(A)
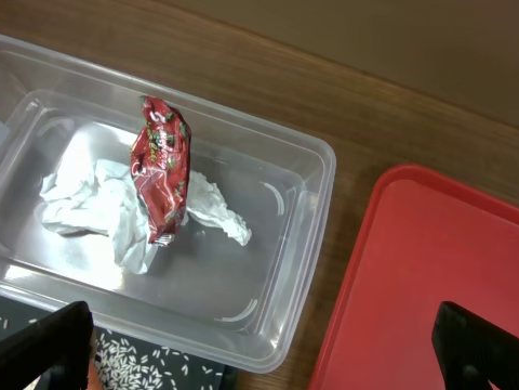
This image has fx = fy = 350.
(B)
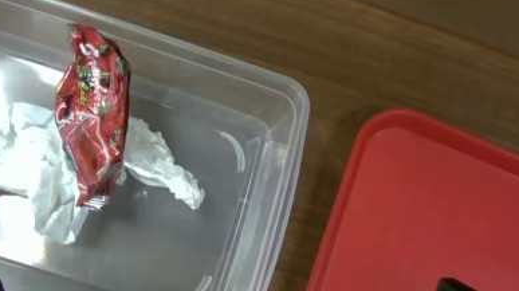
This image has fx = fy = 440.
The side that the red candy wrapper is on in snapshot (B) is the left.
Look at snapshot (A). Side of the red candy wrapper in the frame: left.
